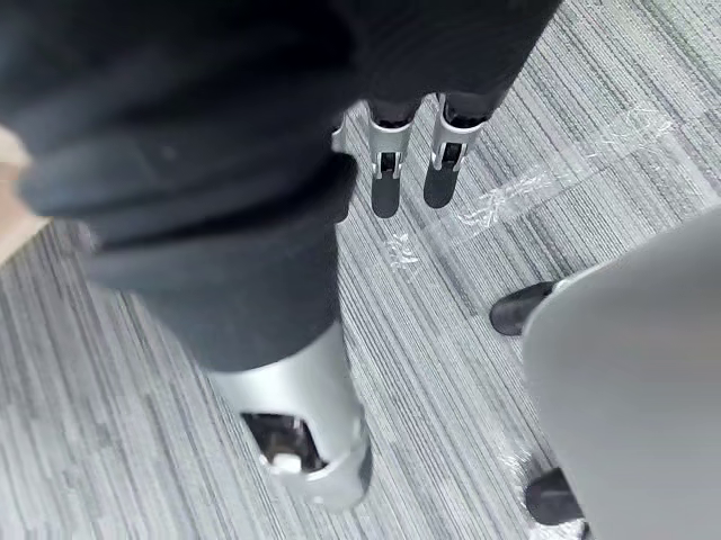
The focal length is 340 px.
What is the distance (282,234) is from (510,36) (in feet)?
0.183

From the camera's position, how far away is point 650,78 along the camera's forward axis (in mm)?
499

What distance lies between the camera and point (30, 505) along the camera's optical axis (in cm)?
92.9

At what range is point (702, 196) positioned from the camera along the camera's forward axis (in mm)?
477

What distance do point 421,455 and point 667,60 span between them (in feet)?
2.371

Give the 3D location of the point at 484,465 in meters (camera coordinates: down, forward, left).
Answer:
(0.296, 0.555, -0.219)

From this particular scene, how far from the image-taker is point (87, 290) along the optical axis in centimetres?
87.3

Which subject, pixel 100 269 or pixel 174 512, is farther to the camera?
pixel 174 512

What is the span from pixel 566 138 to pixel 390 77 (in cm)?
60.8

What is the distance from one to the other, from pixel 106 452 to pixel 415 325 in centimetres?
81.0

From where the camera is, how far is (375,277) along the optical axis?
63.2 centimetres

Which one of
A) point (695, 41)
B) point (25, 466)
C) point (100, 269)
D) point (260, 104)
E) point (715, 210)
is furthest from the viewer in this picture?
point (25, 466)

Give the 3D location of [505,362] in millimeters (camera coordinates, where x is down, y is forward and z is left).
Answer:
(129, 555, -252)

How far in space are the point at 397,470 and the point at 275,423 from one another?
0.611 m

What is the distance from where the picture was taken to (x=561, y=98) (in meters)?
0.539

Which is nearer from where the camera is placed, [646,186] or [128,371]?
[646,186]

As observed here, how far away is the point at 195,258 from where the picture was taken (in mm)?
44

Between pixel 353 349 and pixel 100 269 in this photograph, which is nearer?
pixel 100 269

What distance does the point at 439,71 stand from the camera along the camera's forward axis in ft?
0.228

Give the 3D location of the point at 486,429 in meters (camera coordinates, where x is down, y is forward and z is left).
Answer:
(0.239, 0.560, -0.223)

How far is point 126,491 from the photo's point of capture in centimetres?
80.3

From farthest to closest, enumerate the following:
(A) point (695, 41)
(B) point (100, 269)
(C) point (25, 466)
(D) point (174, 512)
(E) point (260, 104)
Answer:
(C) point (25, 466)
(D) point (174, 512)
(A) point (695, 41)
(B) point (100, 269)
(E) point (260, 104)

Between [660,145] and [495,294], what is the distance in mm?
314
